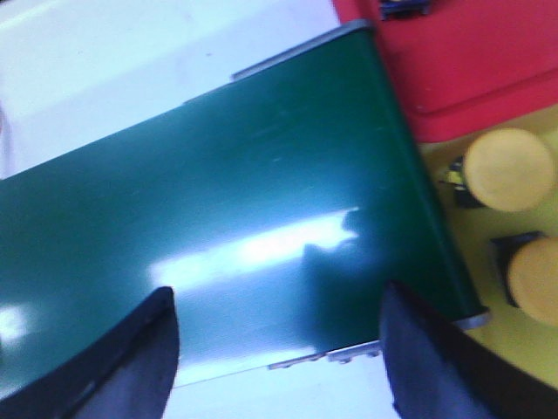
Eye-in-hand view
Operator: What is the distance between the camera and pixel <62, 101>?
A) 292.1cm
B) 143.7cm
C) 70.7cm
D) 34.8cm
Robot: D
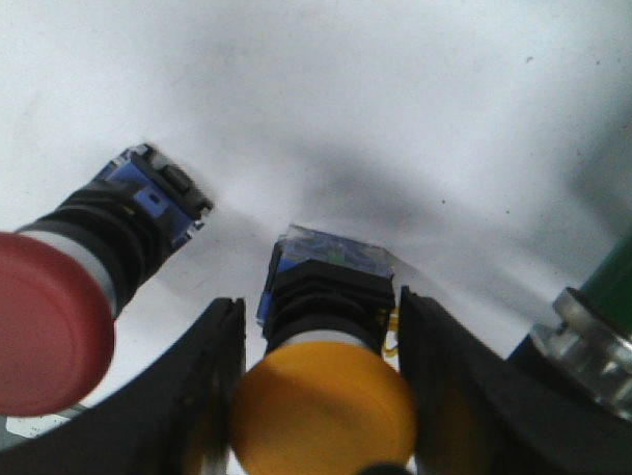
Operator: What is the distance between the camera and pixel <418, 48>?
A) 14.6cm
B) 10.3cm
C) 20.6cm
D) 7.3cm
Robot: A
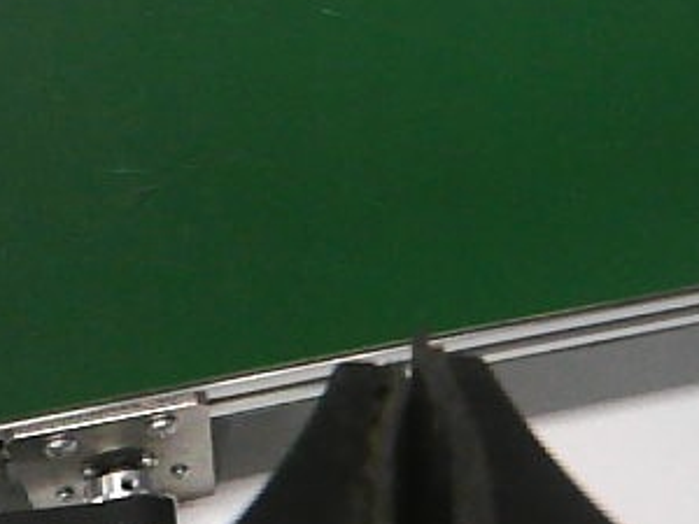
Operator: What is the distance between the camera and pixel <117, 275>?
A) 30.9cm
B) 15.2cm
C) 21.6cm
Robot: A
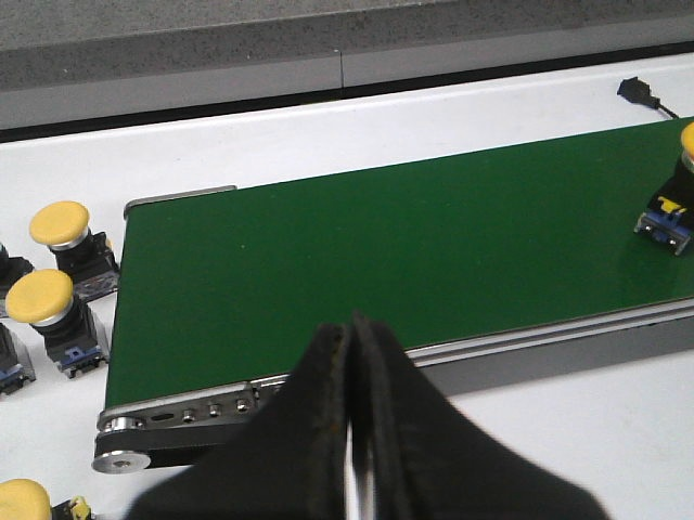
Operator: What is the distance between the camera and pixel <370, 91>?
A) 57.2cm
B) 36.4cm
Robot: A
